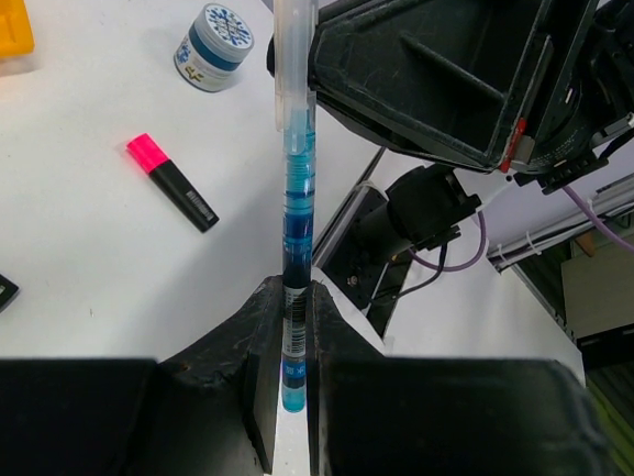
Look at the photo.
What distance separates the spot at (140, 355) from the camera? 31.8 cm
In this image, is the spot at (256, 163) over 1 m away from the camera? no
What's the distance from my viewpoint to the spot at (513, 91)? 14.9 cm
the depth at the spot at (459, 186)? 45.1 cm
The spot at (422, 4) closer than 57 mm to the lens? no
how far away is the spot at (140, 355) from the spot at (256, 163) 26.1 cm
